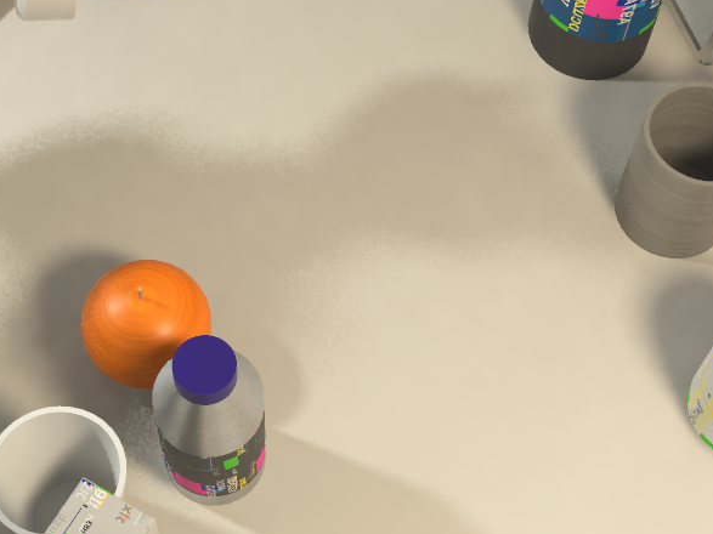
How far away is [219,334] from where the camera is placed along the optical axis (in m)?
0.831

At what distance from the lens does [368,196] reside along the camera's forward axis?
87.7 centimetres

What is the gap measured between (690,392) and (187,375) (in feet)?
0.951

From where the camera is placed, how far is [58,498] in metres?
0.780

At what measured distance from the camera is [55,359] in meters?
0.820

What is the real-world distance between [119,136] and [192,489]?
23.4cm

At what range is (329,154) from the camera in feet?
2.916

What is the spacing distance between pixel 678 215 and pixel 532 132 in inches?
4.65

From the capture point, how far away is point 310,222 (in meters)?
0.867

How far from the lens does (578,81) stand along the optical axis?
3.020 ft

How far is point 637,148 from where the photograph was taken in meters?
0.823

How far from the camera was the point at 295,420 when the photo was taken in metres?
0.810

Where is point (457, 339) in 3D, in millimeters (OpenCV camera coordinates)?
(57, 41, 836)

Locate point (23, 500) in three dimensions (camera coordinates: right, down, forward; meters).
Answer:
(-0.170, 0.119, 0.758)

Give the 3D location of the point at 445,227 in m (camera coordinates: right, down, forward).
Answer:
(0.052, -0.023, 0.869)
